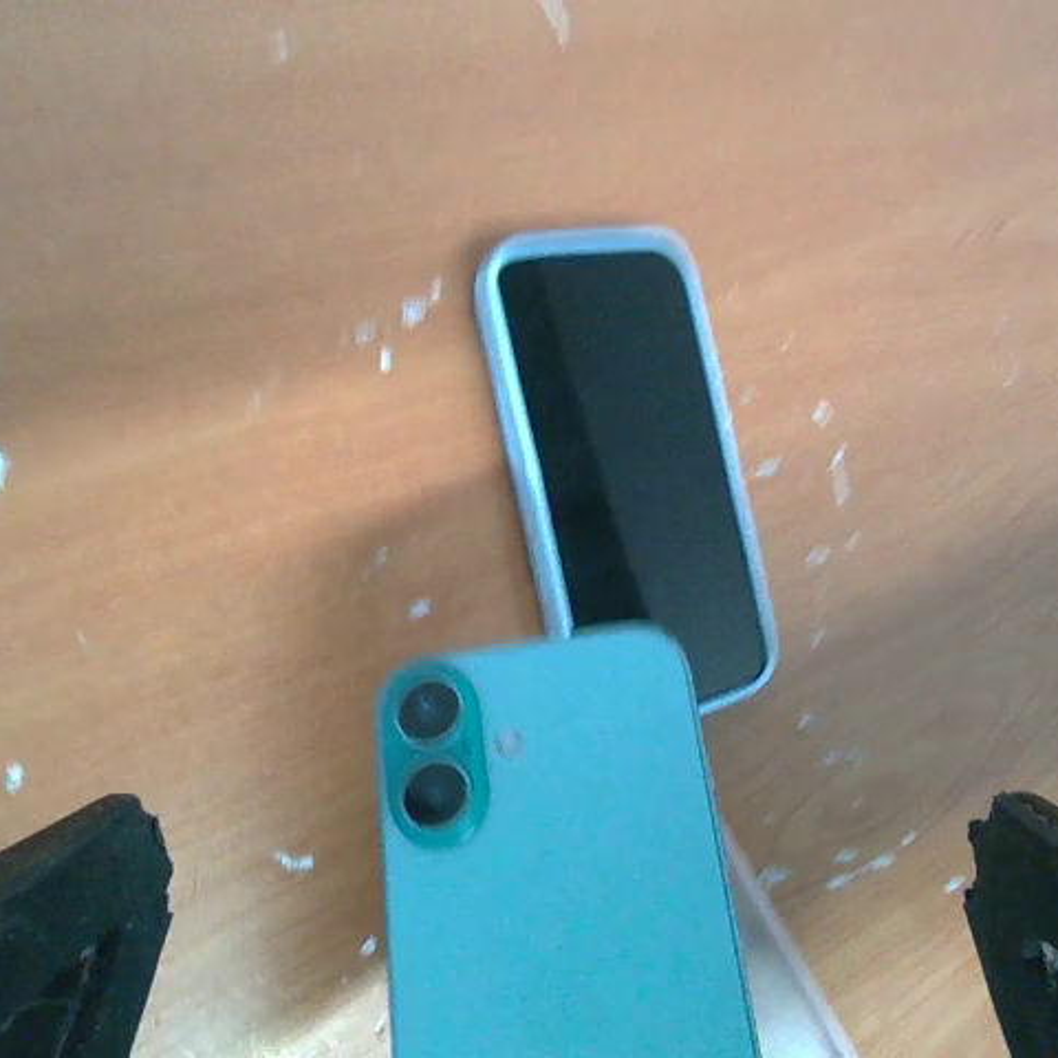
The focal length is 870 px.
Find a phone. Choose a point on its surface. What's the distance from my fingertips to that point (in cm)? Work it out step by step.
Where the fingertips would meet: pixel (567, 847), depth ≈ 9.5 cm
Phone: pixel (558, 909), depth ≈ 17.3 cm
Forward = object depth − fingertip depth = 17.3 − 9.5 = 7.8 cm
Right of the fingertips ≈ -0.1 cm
Down from the fingertips ≈ 4.1 cm
Distance = √(forward² + right² + down²) = √(7.8² + (-0.1)² + 4.1²) = 8.8 cm
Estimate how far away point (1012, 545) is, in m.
0.363
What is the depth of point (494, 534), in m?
0.255
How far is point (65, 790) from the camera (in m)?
0.200
